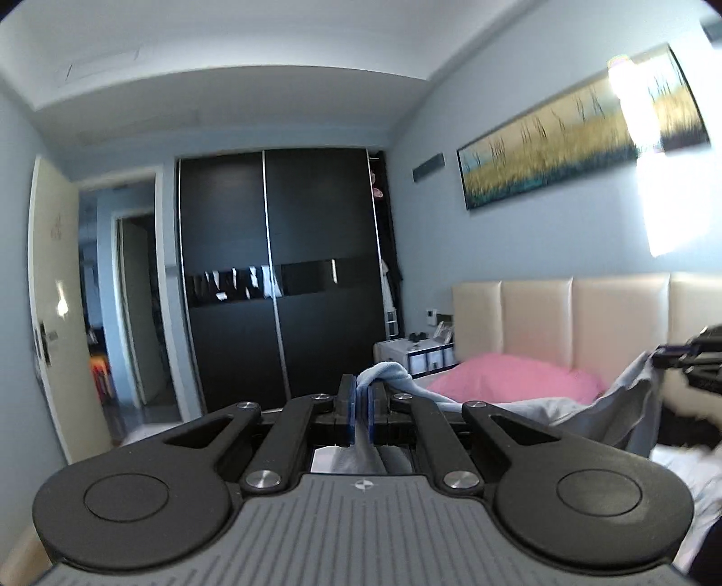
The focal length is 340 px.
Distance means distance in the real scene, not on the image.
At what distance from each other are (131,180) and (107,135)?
456mm

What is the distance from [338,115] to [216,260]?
4.924ft

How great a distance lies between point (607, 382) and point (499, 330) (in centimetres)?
71.5

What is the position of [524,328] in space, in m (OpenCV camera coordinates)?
(0.806, 0.167, 1.523)

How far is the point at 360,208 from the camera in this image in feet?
9.23

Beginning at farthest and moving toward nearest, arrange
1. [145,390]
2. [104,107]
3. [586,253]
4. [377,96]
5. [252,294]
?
[145,390]
[252,294]
[377,96]
[104,107]
[586,253]

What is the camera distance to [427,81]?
6.413 ft

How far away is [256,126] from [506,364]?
8.011 feet

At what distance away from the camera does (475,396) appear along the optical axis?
50.59 inches

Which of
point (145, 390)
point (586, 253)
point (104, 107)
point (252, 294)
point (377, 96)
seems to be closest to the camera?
point (586, 253)

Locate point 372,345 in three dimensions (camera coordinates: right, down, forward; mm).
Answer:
(97, 436, 2863)

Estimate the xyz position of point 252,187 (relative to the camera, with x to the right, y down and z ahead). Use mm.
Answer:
(-866, -860, 2480)

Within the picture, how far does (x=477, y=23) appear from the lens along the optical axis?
132.3cm

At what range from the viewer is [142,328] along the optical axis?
326.7 cm

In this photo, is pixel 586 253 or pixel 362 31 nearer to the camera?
pixel 586 253

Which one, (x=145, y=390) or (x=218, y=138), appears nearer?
(x=218, y=138)

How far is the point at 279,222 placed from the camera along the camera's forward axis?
8.436 feet

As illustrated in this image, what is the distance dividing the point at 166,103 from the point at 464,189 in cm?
204.1

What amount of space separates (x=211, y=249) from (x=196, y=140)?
2.919 feet

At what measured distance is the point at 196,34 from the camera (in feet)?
4.52

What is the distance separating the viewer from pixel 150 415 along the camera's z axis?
2.75 m

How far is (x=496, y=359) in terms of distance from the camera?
1.36 metres

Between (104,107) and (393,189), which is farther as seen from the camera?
(393,189)
